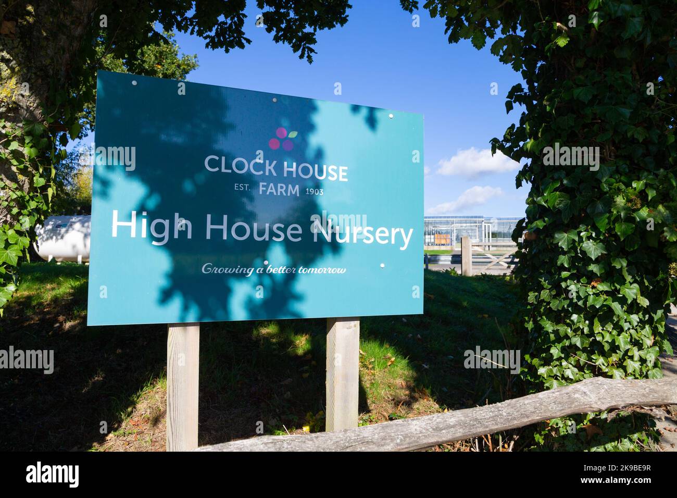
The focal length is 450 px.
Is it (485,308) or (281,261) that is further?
(485,308)

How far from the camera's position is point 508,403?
3.00 m

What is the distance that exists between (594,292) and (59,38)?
4.38 metres

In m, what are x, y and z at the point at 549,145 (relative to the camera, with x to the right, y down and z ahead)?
(1.66, -0.82, 3.53)

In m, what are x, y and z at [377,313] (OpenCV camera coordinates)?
(0.31, 0.51, 3.56)

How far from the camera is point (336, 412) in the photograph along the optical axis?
11.4ft

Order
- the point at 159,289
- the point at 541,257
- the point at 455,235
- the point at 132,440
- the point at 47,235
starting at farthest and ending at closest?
the point at 455,235
the point at 47,235
the point at 132,440
the point at 541,257
the point at 159,289

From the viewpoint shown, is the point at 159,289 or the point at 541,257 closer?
the point at 159,289

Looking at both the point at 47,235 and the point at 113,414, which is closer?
the point at 113,414

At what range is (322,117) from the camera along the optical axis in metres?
3.45

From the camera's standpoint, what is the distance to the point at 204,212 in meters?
3.07

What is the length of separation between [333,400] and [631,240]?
2.52m

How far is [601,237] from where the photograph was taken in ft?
10.9

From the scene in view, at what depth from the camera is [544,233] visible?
3596mm

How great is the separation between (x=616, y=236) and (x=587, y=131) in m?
0.84

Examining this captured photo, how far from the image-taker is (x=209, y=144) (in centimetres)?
310

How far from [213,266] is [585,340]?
2794 mm

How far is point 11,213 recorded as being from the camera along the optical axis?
303cm

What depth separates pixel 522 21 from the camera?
388 cm

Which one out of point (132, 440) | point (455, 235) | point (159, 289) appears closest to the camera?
point (159, 289)

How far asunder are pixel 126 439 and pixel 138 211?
8.88 feet

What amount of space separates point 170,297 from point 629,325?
331 centimetres

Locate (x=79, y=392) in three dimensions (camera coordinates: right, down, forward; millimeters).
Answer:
(-2844, 1578, 4906)
